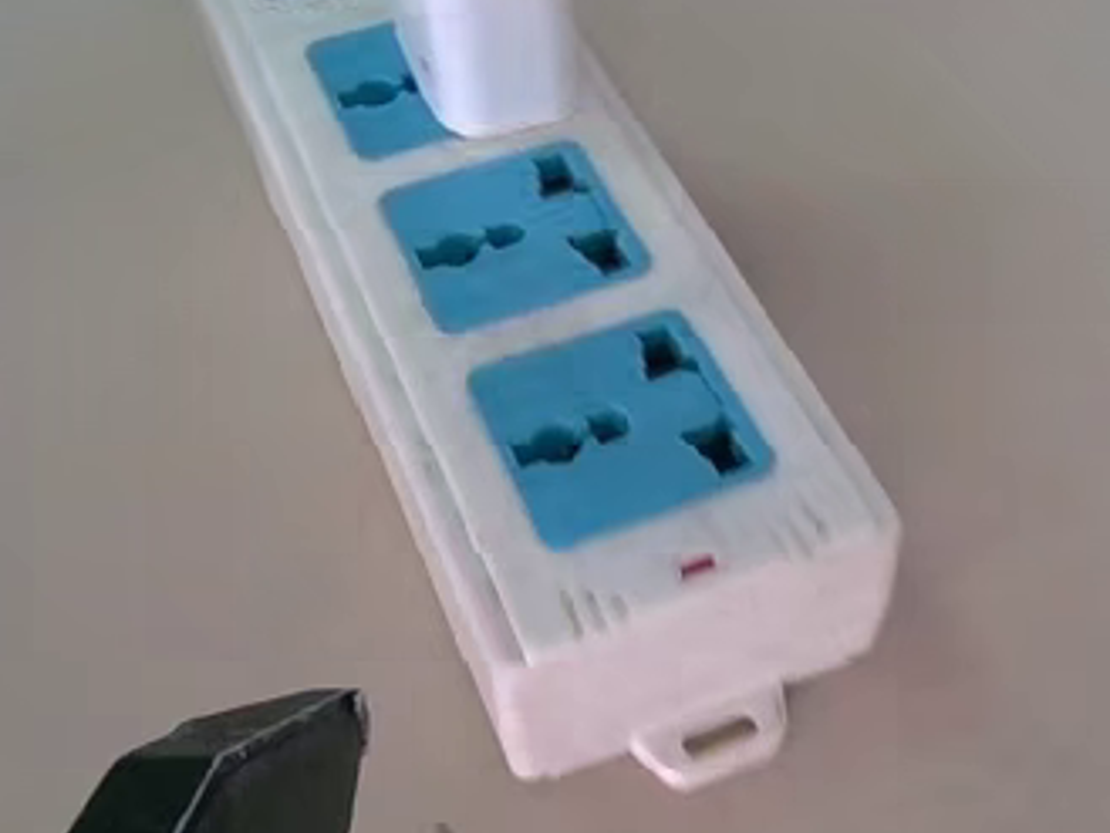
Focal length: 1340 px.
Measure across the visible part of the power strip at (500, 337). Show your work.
True size: about 6.0 cm
Endpoints: (358, 397), (719, 246)
Apparent size = sqrt((719 - 358)^2 + (397 - 246)^2) = 391 px
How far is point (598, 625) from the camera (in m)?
0.17
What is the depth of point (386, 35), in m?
0.23
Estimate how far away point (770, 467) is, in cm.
18.2
